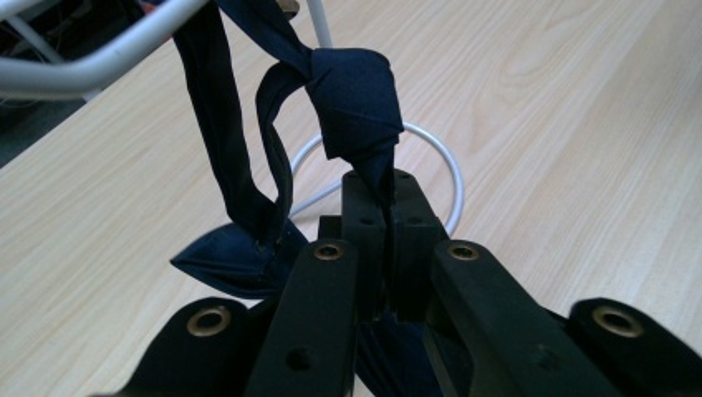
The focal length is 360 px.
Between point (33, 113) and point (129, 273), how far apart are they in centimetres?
155.7

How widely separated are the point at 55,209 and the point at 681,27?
22.42 inches

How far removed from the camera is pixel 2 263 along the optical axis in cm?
29.5

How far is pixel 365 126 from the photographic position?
0.095m

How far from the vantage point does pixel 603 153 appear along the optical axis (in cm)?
26.5

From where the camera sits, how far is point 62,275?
282 mm

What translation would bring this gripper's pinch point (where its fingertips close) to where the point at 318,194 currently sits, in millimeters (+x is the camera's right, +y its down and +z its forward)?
(-35, -5, 164)

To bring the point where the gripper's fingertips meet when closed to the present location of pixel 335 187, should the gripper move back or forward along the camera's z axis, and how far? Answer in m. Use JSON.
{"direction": "forward", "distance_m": 0.169}

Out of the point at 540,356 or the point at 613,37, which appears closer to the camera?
the point at 540,356

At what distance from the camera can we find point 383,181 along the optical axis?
104mm

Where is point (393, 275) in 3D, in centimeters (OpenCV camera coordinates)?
(1.0, 1.8, 8.7)

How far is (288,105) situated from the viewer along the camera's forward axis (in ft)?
1.091

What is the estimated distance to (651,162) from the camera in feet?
0.839

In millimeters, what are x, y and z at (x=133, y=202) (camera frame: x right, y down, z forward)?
(-186, 3, 305)

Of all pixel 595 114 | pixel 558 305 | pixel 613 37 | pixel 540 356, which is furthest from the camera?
pixel 613 37

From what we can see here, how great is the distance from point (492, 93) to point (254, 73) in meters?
0.227

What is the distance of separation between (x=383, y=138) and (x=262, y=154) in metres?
0.231

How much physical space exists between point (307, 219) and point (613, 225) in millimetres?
212

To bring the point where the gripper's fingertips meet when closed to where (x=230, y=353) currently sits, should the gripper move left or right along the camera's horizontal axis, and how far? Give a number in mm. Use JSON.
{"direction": "left", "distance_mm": 28}

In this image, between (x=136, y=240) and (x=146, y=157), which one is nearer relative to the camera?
(x=136, y=240)

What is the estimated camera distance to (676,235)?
230mm

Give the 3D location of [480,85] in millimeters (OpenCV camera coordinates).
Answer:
(113, -99, 311)

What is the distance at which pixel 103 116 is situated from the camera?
14.25 inches

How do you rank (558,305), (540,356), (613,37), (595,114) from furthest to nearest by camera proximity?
(613,37), (595,114), (558,305), (540,356)

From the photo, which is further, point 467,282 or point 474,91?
point 474,91

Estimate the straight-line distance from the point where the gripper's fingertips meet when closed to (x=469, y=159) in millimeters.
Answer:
189

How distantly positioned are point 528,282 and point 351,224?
0.619 feet
